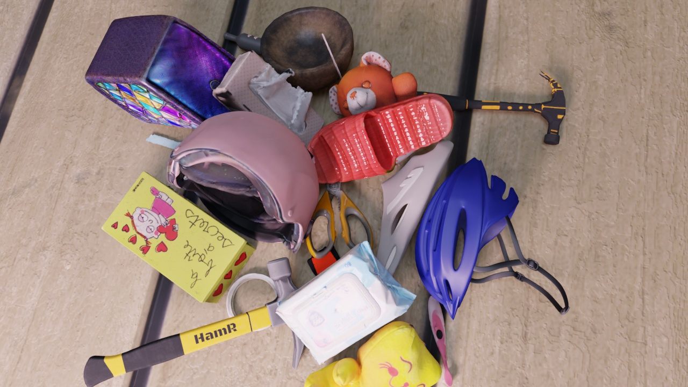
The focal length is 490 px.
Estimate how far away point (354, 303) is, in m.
0.67
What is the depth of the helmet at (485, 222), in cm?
71.3
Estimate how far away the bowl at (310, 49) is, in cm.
86.9
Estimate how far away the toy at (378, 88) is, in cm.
80.1
